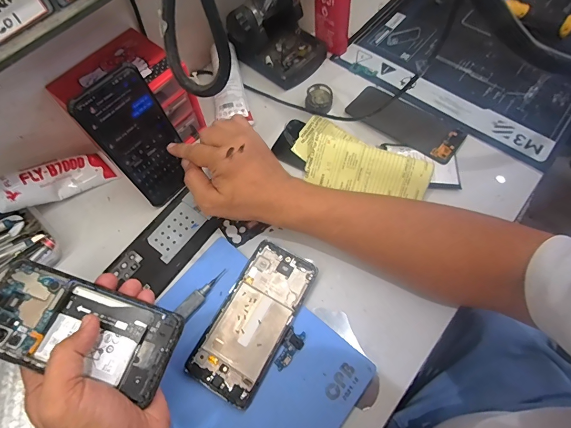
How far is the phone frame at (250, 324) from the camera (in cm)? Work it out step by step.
Edge pixels: (294, 254), (213, 391)
Real size across the view ≈ 17.0 cm
Size in the image = √((294 − 213)² + (391 − 254)²) = 159 px
Focal length ≈ 340 px
Depth = focal length × real size ÷ size in the image = 340 × 17.0 ÷ 159 = 36.4 cm
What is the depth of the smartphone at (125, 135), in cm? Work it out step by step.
Edge pixels: (92, 84), (184, 186)
Real size across the view ≈ 15.4 cm
Size in the image = √((184 − 92)² + (186 − 84)²) = 137 px
Depth = focal length × real size ÷ size in the image = 340 × 15.4 ÷ 137 = 38.2 cm
